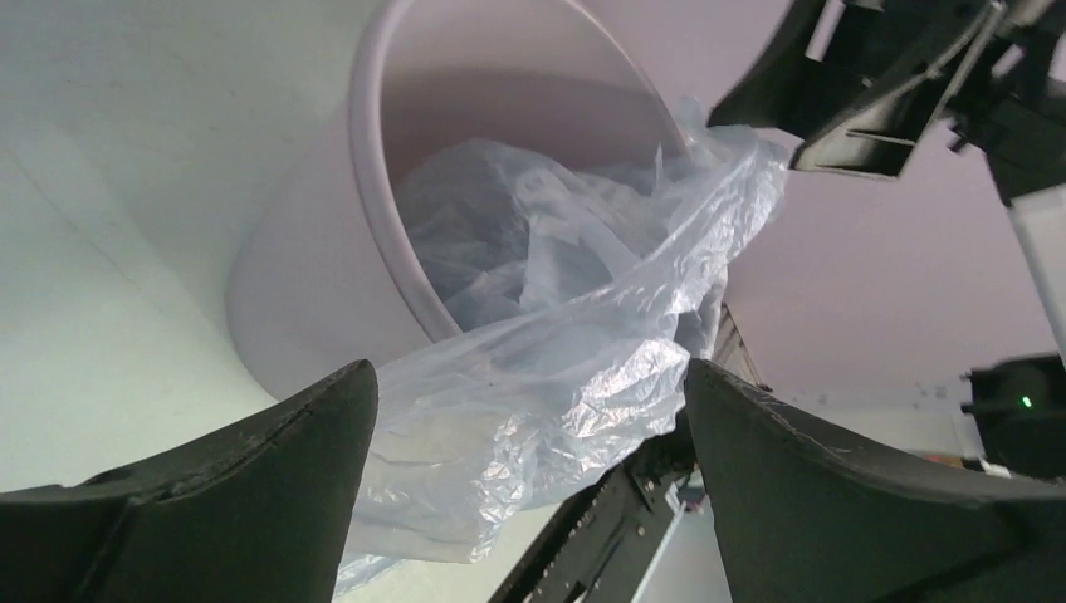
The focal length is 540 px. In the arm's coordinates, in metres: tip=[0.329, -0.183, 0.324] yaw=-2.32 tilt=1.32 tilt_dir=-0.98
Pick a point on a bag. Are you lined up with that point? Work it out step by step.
Bag: pixel (553, 390)
Going straight down, the gripper lands at: (421, 396)
Gap right in the picture ≈ 0.041 m
Gap up in the picture ≈ 0.004 m
Picture right, in the arm's axes = (cos(yaw), sin(yaw)) = (cos(-2.32), sin(-2.32)) = (-0.681, -0.732)
Picture up, in the arm's axes = (-sin(yaw), cos(yaw)) = (0.732, -0.681)
Move = gap right × picture right + gap up × picture up = 0.041 × (-0.681, -0.732) + 0.004 × (0.732, -0.681) = (-0.025, -0.033) m
Goal = tip + move = (0.329, -0.183) + (-0.025, -0.033) = (0.304, -0.216) m
Distance to move = √((-0.025)² + (-0.033)²) = 0.041 m
Lined up (within 0.02 m)? 0.041 ≥ 0.02, so no
